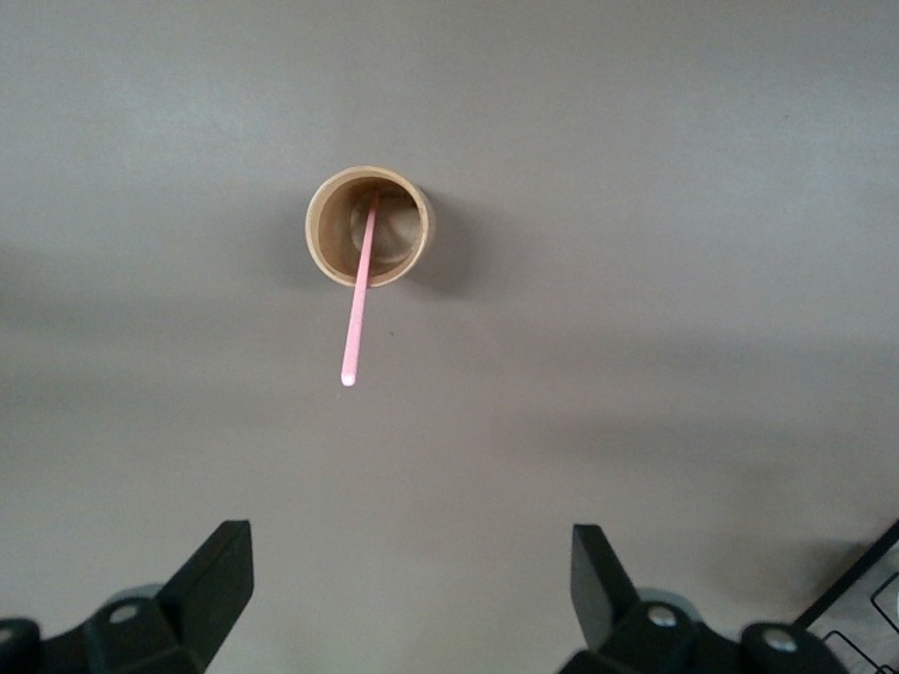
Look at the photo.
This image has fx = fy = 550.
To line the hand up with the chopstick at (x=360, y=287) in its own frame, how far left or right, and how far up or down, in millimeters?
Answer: The gripper should go 48 mm to the left and 71 mm up.
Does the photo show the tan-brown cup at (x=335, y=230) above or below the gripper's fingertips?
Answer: In the photo, the tan-brown cup at (x=335, y=230) is above the gripper's fingertips.
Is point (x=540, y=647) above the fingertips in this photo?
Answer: No.
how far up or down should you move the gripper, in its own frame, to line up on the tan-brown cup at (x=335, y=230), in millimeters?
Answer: Go 113 mm up.
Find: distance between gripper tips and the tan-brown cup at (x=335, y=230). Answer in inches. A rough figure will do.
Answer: 12 in away.
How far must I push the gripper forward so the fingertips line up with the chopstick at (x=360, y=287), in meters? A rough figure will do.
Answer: Roughly 0.20 m.
